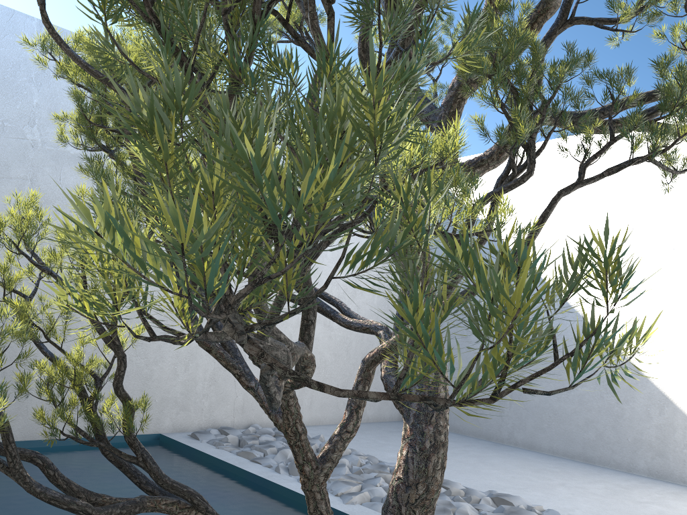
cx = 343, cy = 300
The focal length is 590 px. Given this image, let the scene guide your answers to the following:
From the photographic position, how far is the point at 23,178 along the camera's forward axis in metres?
3.84

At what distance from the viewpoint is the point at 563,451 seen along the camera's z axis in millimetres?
4929

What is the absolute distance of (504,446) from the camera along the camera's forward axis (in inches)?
205

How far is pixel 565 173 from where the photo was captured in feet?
17.0

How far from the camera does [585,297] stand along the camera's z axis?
492 centimetres

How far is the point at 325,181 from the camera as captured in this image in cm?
23

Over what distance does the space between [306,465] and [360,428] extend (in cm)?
398

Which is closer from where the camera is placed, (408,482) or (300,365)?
(300,365)

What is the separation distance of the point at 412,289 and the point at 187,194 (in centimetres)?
15

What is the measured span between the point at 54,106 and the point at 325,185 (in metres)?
4.36

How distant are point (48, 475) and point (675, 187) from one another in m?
4.64

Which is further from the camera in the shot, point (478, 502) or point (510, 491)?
point (510, 491)

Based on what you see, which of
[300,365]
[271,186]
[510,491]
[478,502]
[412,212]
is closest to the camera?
[271,186]

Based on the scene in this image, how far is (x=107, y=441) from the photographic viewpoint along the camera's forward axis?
1.59 metres

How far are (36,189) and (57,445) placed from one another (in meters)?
1.71

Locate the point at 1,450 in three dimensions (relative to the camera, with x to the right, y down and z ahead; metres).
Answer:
(-0.74, 0.33, 1.29)

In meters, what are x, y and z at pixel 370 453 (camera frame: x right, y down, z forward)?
(0.20, 1.14, 4.42)

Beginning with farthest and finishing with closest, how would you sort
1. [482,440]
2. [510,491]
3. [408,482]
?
[482,440], [510,491], [408,482]

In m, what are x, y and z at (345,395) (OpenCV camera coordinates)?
(0.00, 0.06, 0.35)

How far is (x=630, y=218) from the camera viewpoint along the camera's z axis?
4.71 m

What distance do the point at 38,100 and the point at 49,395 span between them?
121 inches

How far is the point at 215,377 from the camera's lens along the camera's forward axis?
480 cm

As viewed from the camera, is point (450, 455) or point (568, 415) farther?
point (568, 415)
